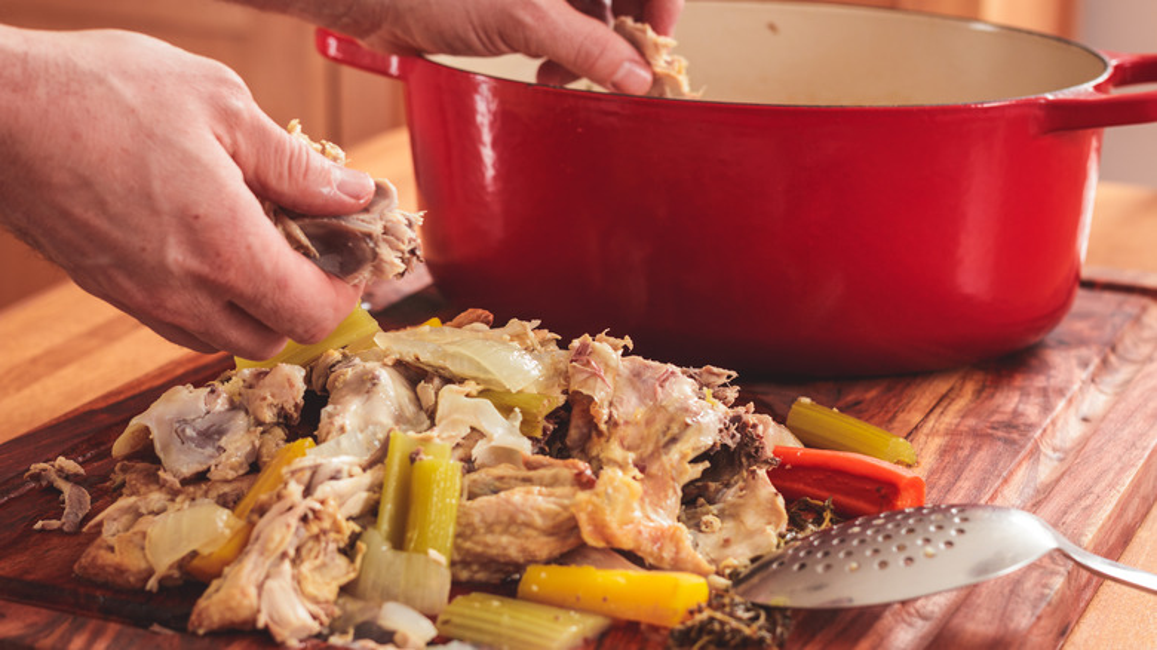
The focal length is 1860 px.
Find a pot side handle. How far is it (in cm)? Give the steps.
Location: (361, 55)
Endpoints: (313, 39), (408, 71)
Size in the image = √((408 − 313)² + (71 − 39)²) = 100 px
True size ≈ 5.1 cm
Distance = focal length × true size / size in the image = 1860 × 5.1 / 100 = 94.9 cm
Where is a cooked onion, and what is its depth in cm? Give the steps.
Location: (466, 355)
Endpoints: (376, 336), (542, 371)
Size in the image = √((542 − 376)² + (371 − 336)²) = 170 px
True size ≈ 6.8 cm
Distance = focal length × true size / size in the image = 1860 × 6.8 / 170 = 74.4 cm
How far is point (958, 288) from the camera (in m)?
0.83
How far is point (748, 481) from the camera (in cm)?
71.2
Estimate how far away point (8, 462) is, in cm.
76.7
